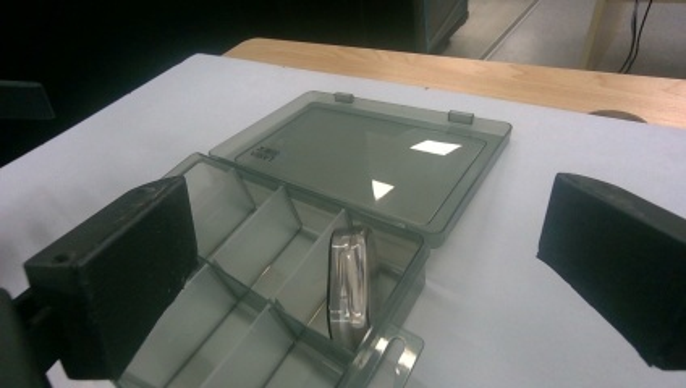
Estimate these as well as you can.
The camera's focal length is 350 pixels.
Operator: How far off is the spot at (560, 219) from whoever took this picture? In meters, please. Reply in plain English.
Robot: The distance from the camera to the spot at (560, 219) is 0.075 m.
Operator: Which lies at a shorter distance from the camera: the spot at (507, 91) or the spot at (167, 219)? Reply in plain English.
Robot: Of the spot at (507, 91) and the spot at (167, 219), the shallower in depth is the spot at (167, 219).
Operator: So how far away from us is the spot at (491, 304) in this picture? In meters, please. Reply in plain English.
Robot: The spot at (491, 304) lies at roughly 0.183 m from the camera.
